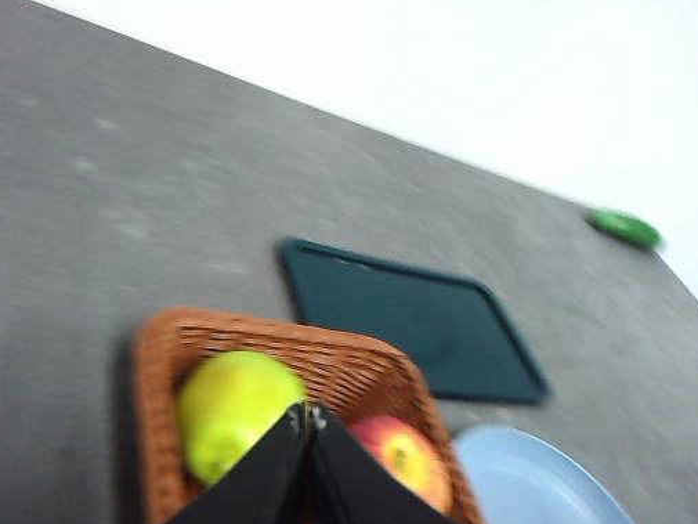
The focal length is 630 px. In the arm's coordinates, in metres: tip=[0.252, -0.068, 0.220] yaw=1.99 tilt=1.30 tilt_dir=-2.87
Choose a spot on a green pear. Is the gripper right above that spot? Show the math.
Green pear: pixel (231, 404)
Spot straight below the gripper: below the picture
Gap right in the picture ≈ 0.027 m
Gap up in the picture ≈ 0.125 m
Picture right, in the arm's axes = (cos(yaw), sin(yaw)) = (cos(1.99), sin(1.99)) = (-0.407, 0.913)
Picture up, in the arm's axes = (-sin(yaw), cos(yaw)) = (-0.913, -0.407)
Move = gap right × picture right + gap up × picture up = 0.027 × (-0.407, 0.913) + 0.125 × (-0.913, -0.407) = (-0.125, -0.026) m
Goal = tip + move = (0.252, -0.068) + (-0.125, -0.026) = (0.127, -0.094) m
Distance to move = √((-0.125)² + (-0.026)²) = 0.128 m
Lined up (within 0.02 m)? 0.128 ≥ 0.02, so no
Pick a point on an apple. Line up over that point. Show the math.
Apple: pixel (407, 459)
Spot straight below the gripper: below the picture
Gap right in the picture ≈ 0.127 m
Gap up in the picture ≈ 0.124 m
Picture right, in the arm's axes = (cos(yaw), sin(yaw)) = (cos(1.99), sin(1.99)) = (-0.407, 0.913)
Picture up, in the arm's axes = (-sin(yaw), cos(yaw)) = (-0.913, -0.407)
Move = gap right × picture right + gap up × picture up = 0.127 × (-0.407, 0.913) + 0.124 × (-0.913, -0.407) = (-0.165, 0.065) m
Goal = tip + move = (0.252, -0.068) + (-0.165, 0.065) = (0.087, -0.003) m
Distance to move = √((-0.165)² + 0.065²) = 0.177 m
Lined up before moving (within 0.02 m)? 0.177 ≥ 0.02, so no
